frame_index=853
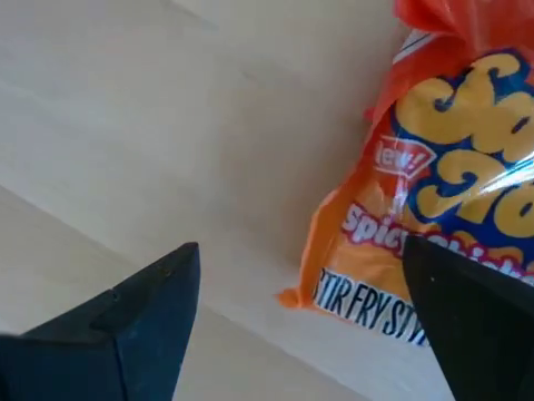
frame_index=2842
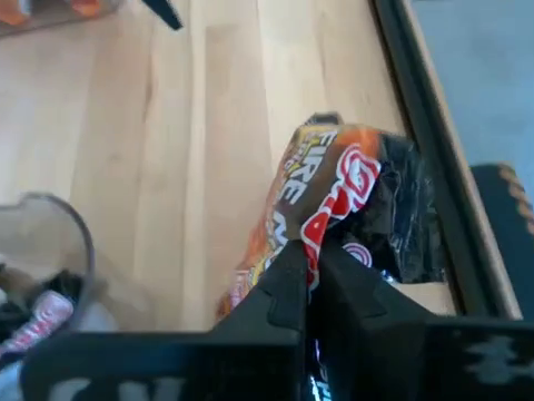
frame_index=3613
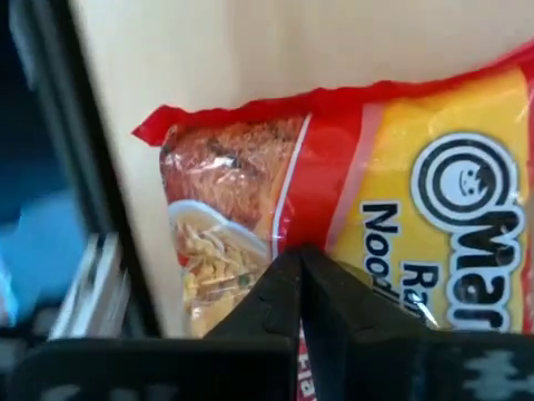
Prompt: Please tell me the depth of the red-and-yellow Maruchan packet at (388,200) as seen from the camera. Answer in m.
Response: 0.094 metres

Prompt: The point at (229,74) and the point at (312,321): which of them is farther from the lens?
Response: The point at (229,74)

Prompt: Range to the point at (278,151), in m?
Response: 0.099 metres

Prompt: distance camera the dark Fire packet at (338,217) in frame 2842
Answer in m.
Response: 0.103 metres

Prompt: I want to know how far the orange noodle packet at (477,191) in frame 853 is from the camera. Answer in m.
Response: 0.097 metres

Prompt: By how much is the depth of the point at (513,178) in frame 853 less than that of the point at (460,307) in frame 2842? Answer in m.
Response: 0.110 metres

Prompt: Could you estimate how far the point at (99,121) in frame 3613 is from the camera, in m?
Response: 0.153 metres

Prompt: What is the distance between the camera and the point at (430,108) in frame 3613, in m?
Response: 0.088 metres

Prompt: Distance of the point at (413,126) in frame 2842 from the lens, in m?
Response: 0.251 metres

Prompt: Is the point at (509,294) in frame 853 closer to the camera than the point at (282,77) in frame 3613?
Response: Yes

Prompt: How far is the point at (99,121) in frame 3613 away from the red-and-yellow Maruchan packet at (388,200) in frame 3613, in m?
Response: 0.124 metres

